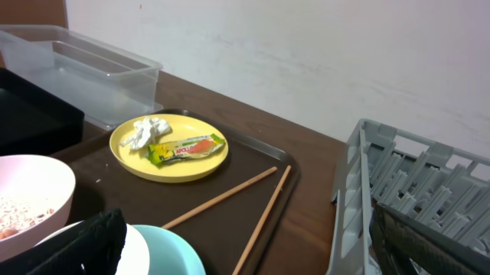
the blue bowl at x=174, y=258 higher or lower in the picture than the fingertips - lower
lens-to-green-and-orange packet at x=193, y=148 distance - 420 mm
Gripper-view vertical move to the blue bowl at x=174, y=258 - down
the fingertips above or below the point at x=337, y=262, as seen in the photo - above
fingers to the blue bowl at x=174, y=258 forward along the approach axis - 79 mm
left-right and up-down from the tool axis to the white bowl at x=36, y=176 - left 227 mm and down 80 mm
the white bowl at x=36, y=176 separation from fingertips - 285 mm
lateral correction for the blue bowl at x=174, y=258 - left 60 mm
